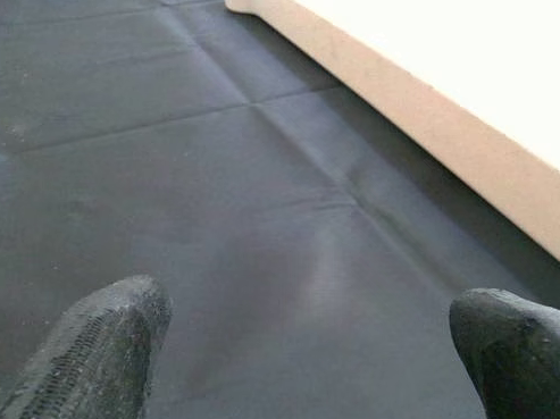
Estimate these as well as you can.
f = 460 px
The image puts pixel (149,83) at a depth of 0.341 metres.
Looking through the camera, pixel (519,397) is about 0.076 metres away.
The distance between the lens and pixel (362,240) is 0.224 metres.
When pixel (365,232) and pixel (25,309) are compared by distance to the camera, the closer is pixel (25,309).
